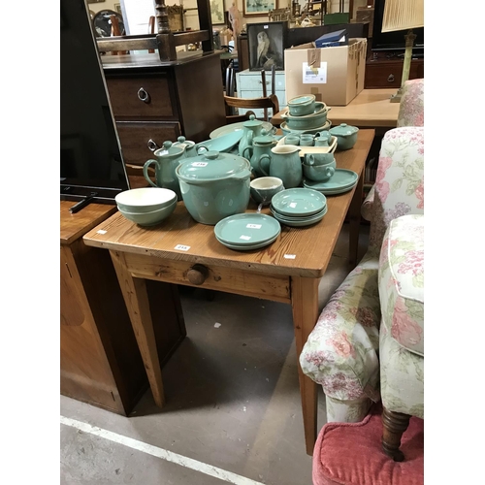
Q: Which lies at a shorter distance from the camera: the teal bowl seen at (149, 215) or the cardboard box?
A: the teal bowl
Q: How far away does the casserole lid seen at (213, 167) sit from the point where this was shot? Answer in m.
A: 1.65 metres
Q: If I'm looking through this camera, how far away is the teal plate seen at (246, 229)? Answer in m.
A: 1.63 metres
Q: how far away is the point at (78, 101) from the camera in this shot
Answer in m.
A: 1.78 metres
Q: Which of these two is further from the camera: the teal teapot seen at (166, 167), the point at (400, 379)?
A: the teal teapot seen at (166, 167)
